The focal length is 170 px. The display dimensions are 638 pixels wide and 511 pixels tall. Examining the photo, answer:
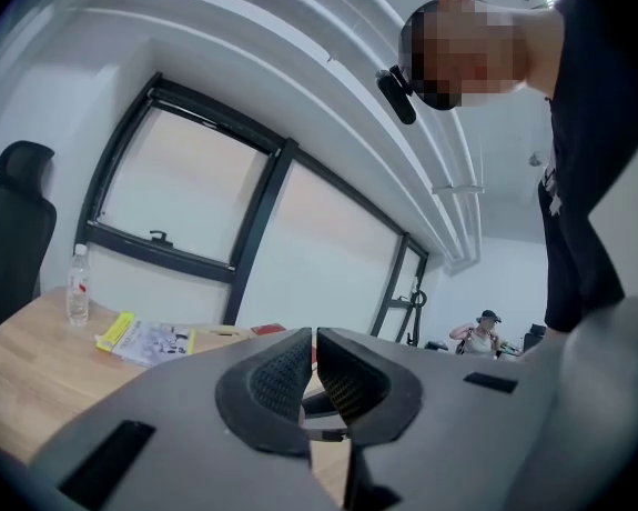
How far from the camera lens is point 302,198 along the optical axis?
1.143m

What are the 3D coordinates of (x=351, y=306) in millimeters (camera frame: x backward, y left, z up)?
(-1643, -323, -508)

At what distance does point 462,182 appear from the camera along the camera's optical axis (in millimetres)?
1006

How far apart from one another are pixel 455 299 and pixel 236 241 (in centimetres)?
352.1

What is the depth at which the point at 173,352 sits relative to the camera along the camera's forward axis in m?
0.346

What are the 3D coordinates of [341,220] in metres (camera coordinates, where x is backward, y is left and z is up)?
(-1.390, -0.189, 0.295)

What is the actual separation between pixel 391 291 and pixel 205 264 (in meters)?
1.937

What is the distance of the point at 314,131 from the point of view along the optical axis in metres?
0.854

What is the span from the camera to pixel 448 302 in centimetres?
263.3

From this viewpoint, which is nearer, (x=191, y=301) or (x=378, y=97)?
(x=378, y=97)

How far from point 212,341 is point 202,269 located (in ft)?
1.501

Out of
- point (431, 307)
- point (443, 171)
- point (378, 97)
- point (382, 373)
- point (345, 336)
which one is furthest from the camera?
point (431, 307)

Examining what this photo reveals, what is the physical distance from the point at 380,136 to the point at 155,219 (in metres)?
1.415

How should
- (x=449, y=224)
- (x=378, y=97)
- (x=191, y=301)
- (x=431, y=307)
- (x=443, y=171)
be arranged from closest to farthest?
(x=378, y=97)
(x=191, y=301)
(x=443, y=171)
(x=449, y=224)
(x=431, y=307)

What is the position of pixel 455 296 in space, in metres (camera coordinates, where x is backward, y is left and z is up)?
(-2.592, -2.505, -0.771)

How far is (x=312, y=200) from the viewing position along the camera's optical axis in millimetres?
1193

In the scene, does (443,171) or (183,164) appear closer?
(183,164)

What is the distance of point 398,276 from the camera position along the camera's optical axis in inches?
79.25

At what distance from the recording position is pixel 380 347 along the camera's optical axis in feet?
0.266

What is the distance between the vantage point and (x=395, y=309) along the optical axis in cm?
229.4

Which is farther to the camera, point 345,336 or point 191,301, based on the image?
point 191,301

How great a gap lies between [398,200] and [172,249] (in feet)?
5.560

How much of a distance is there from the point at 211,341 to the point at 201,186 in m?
0.781
